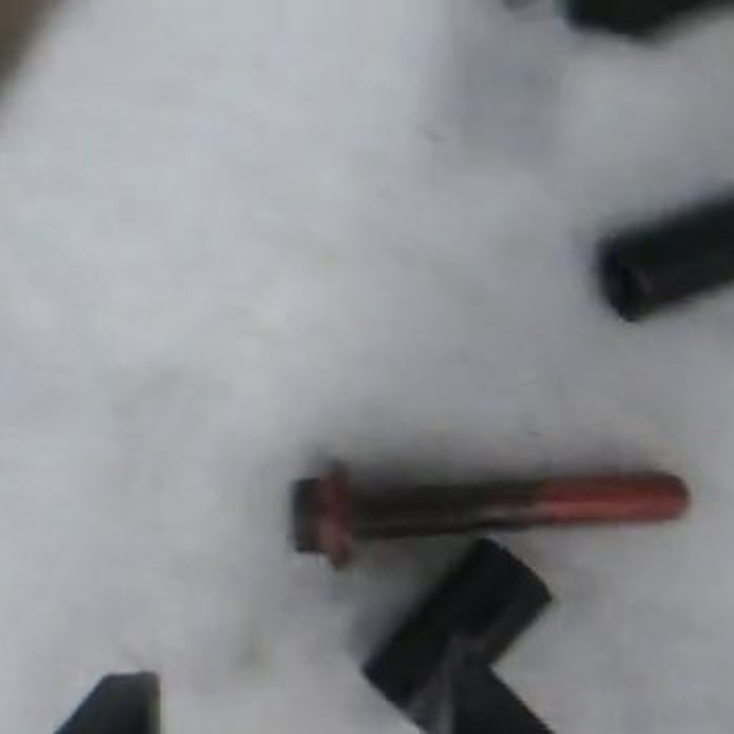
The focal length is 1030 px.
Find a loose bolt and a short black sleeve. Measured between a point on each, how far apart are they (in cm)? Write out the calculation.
Loose bolt: at (484, 503), depth ≈ 20.5 cm
Short black sleeve: at (461, 626), depth ≈ 19.8 cm
Difference across the image ≈ 2.4 cm
Depth difference = 20.5 - 19.8 = 0.7 cm
Total distance = √(difference across the image² + depth difference²) = √(2.4² + 0.7²) = 2.5 cm
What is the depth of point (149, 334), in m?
0.205
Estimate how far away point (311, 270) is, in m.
0.210
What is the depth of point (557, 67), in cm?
22.2
